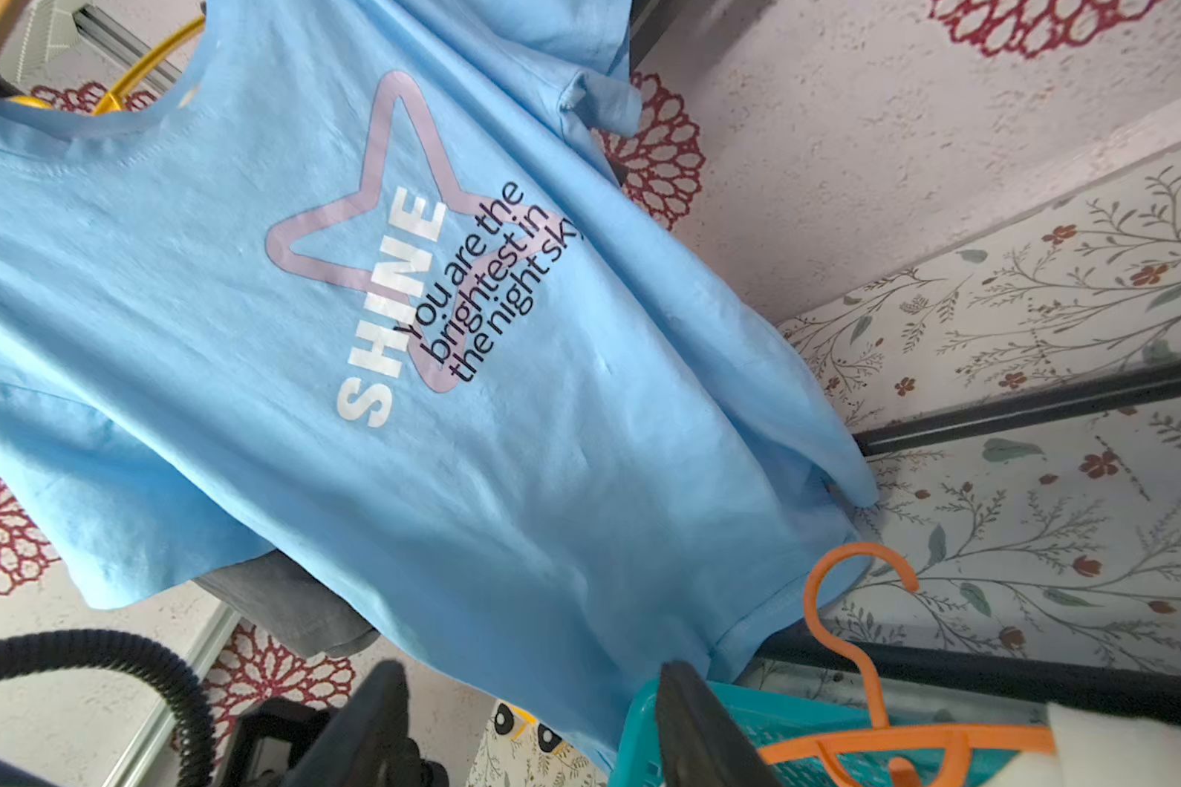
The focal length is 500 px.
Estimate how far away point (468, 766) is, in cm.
70.4
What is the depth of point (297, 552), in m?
0.300
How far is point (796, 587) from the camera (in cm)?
38.1
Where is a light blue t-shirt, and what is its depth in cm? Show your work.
Position in the image: (318, 312)
Edge pixels: (48, 535), (674, 240)
Size in the image = √((674 - 48)² + (535 - 240)²) = 692 px
Actual size ≈ 40.8 cm
Depth = focal length × actual size / size in the image = 500 × 40.8 / 692 = 29.5 cm
